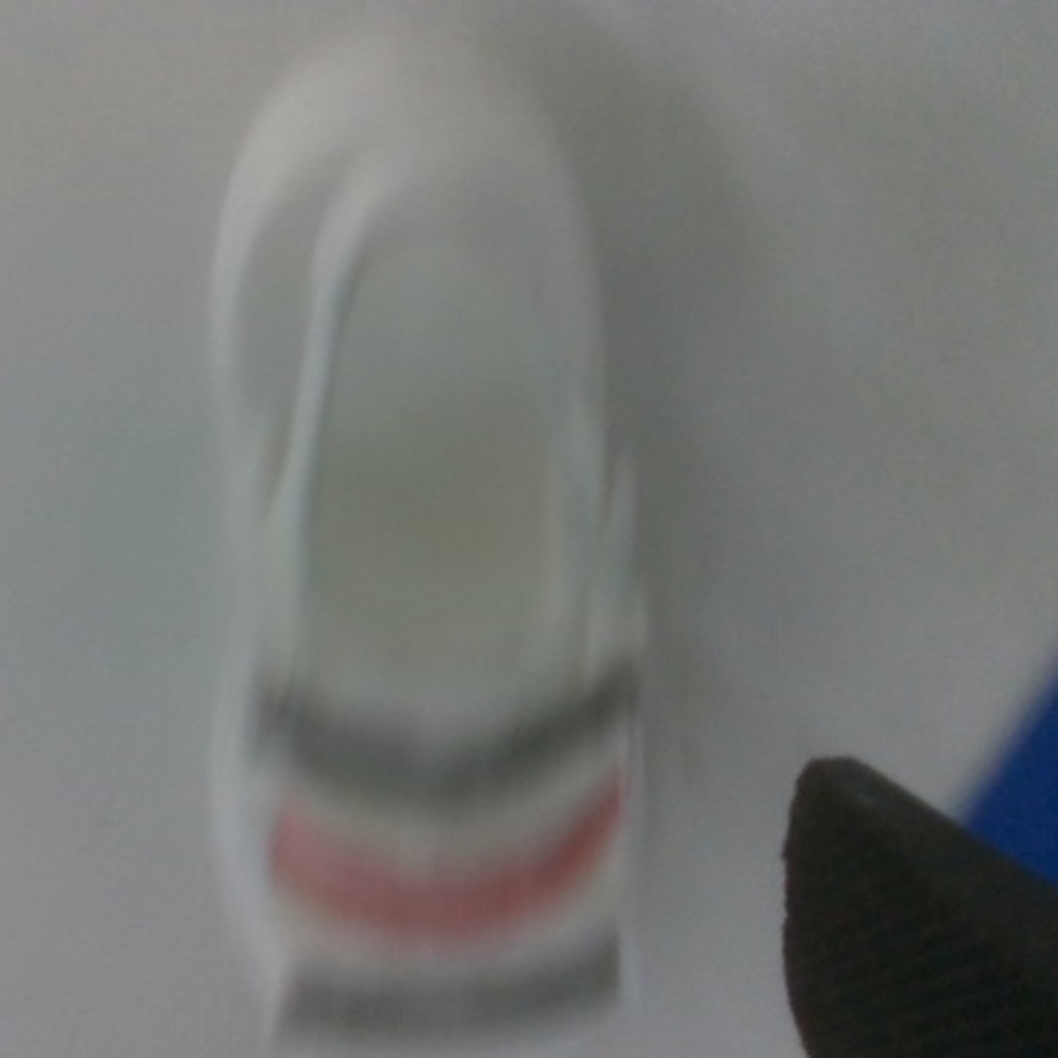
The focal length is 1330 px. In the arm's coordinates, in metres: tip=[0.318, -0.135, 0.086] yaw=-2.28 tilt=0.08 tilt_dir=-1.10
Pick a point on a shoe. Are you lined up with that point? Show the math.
Shoe: pixel (427, 556)
Where the gripper would land: (364, 617)
Error right in the image ≈ 0.009 m
Error up in the image ≈ 0.008 m
Image right, in the arm's axes = (cos(yaw), sin(yaw)) = (cos(-2.28), sin(-2.28)) = (-0.651, -0.759)
Image up, in the arm's axes = (-sin(yaw), cos(yaw)) = (0.759, -0.651)
Move = error right · image right + error up · image up = 0.009 · (-0.651, -0.759) + 0.008 · (0.759, -0.651) = (0.000, -0.012) m
Goal = tip + move = (0.318, -0.135) + (0.000, -0.012) = (0.318, -0.147) m
Distance to move = √(0.000² + (-0.012)²) = 0.012 m
Lined up (within 0.02 m)? 0.012 < 0.02, so yes
